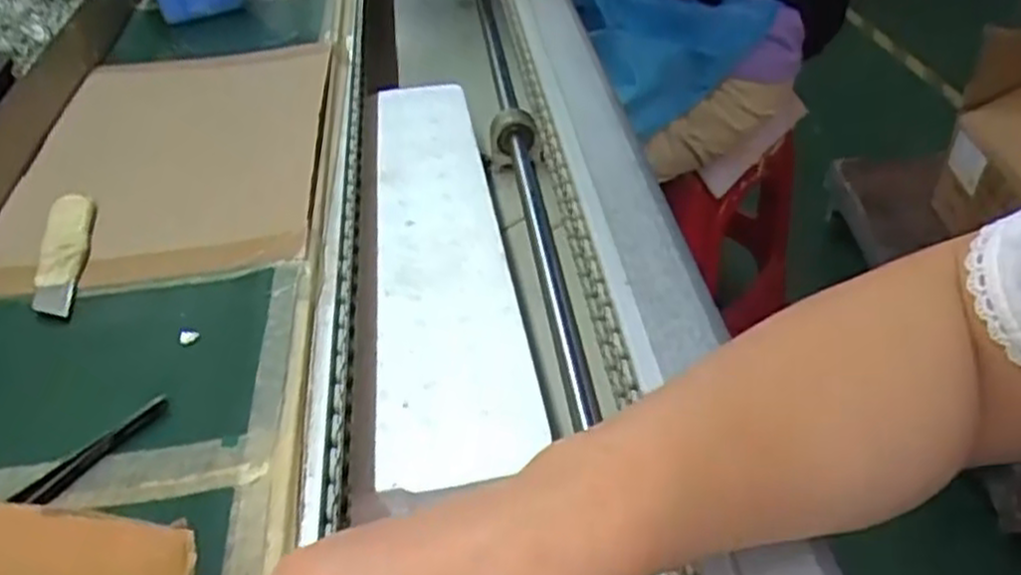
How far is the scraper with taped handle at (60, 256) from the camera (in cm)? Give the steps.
Edges: (78, 194), (48, 316)
True size ≈ 6.9 cm
Apparent size = sqrt((78 - 48)^2 + (316 - 194)^2) = 126 px
Focal length ≈ 790 px
Depth = focal length * true size / apparent size = 790 * 6.9 / 126 = 43.3 cm
